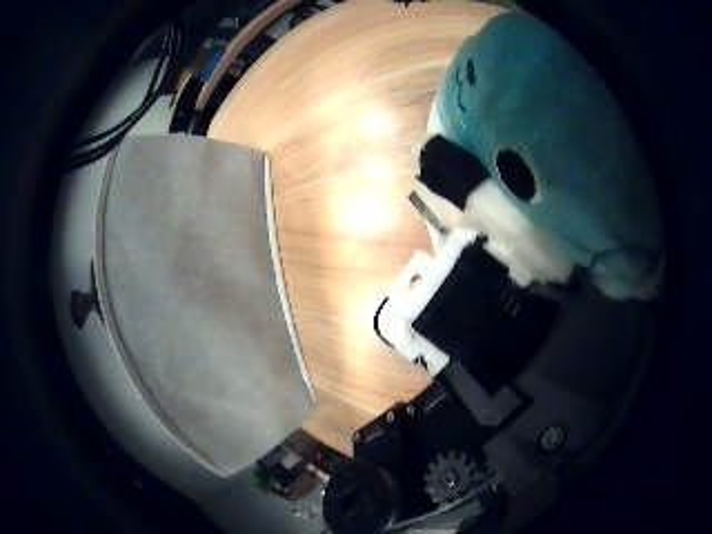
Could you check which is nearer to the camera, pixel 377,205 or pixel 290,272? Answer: Pixel 377,205, by the look of it.
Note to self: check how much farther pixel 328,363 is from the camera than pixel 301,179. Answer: Around 2.2 cm, I think.
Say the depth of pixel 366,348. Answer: About 11.9 cm.
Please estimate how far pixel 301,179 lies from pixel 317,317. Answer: My estimate is 11.8 cm.
